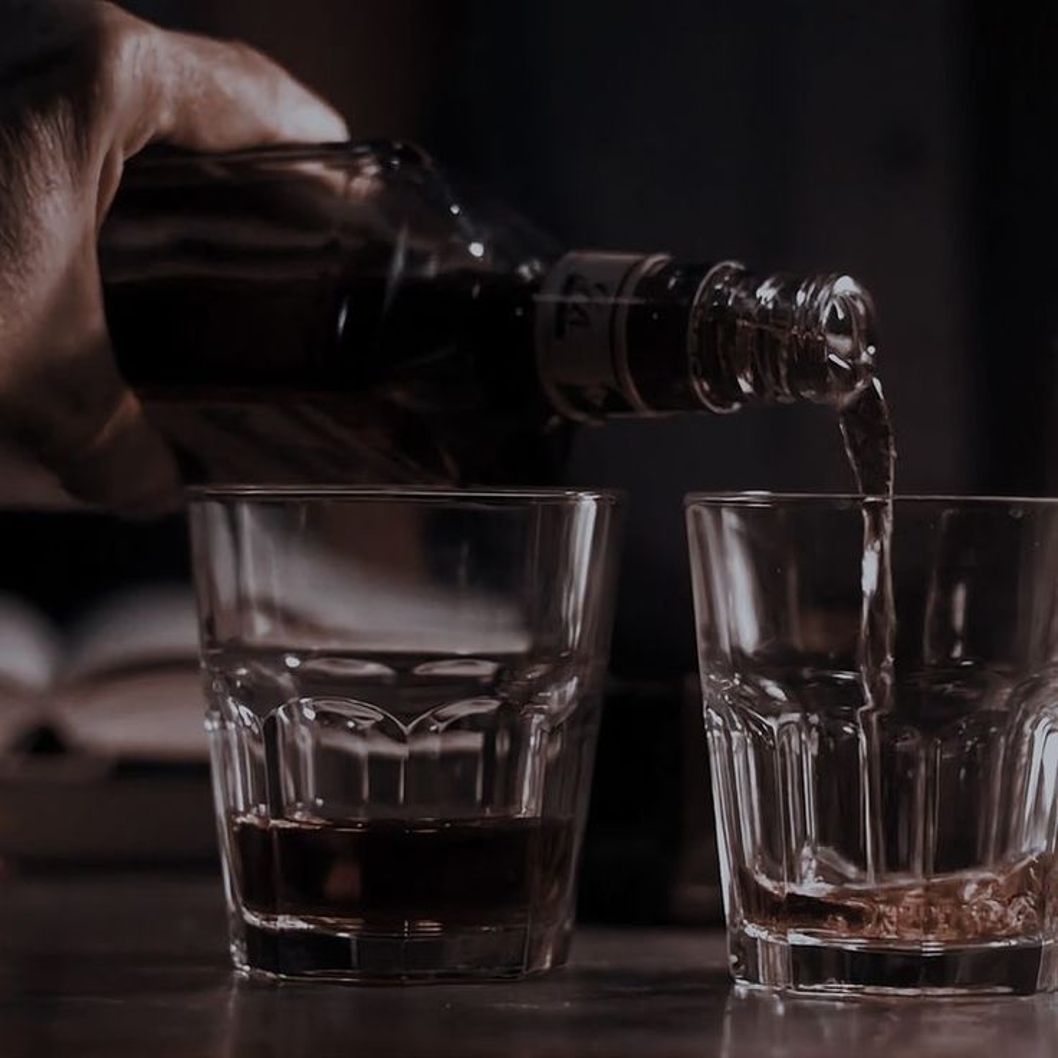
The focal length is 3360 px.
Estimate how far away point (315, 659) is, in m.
0.673
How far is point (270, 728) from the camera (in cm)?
67.4
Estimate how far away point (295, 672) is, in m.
0.673
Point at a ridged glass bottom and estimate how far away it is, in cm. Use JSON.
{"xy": [398, 953], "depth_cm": 65.7}
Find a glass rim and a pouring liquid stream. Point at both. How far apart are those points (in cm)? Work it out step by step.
Glass rim: pixel (397, 493), depth ≈ 66.0 cm
Pouring liquid stream: pixel (877, 594), depth ≈ 63.5 cm
Difference across the image ≈ 9.4 cm
Depth difference = 66.0 - 63.5 = 2.5 cm
Total distance = √(difference across the image² + depth difference²) = √(9.4² + 2.5²) = 9.7 cm
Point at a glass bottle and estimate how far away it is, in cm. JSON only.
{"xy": [423, 321], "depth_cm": 77.6}
